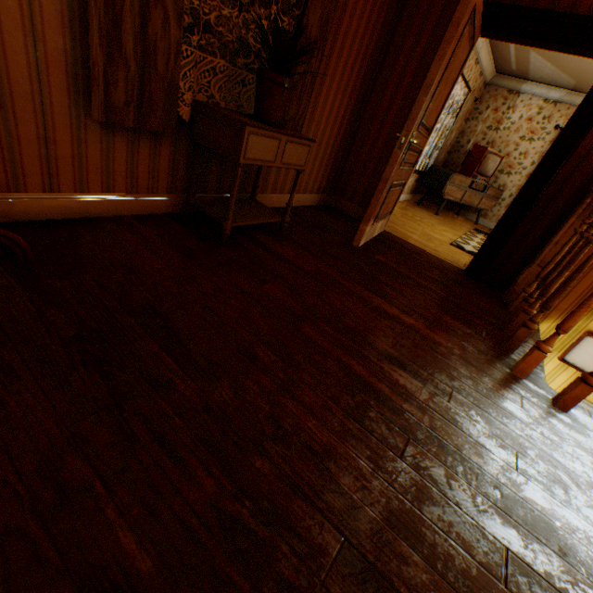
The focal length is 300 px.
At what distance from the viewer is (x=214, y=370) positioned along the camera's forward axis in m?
1.30

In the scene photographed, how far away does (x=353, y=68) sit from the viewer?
3.31 metres

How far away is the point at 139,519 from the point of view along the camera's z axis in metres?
0.81

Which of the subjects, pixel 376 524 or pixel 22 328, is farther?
pixel 22 328

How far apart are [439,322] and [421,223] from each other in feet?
12.5

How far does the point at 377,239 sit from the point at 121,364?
3.30 meters

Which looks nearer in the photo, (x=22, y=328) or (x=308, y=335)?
(x=22, y=328)

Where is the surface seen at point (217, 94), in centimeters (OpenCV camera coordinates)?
(-62, -160, 234)

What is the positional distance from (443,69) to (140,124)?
2.52 meters

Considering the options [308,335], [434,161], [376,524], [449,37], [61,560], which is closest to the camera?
[61,560]

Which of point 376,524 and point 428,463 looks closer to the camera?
point 376,524

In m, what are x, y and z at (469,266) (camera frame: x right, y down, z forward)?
(2.14, -0.37, 3.68)

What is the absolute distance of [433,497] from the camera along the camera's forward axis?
1.13 metres

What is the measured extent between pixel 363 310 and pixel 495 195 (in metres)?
7.35

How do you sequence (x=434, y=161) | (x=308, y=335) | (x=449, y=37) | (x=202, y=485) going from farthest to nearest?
(x=434, y=161) > (x=449, y=37) > (x=308, y=335) > (x=202, y=485)

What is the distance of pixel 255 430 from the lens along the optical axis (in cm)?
113

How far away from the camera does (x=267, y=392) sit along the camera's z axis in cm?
129

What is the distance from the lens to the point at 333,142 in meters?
3.77

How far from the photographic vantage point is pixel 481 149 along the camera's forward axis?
6.61m

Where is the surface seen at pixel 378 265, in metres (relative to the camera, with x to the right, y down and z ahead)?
(0.84, -0.32, 3.03)

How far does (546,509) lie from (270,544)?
1.20 meters

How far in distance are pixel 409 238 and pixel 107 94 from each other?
3.84m

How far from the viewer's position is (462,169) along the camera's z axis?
6977 millimetres
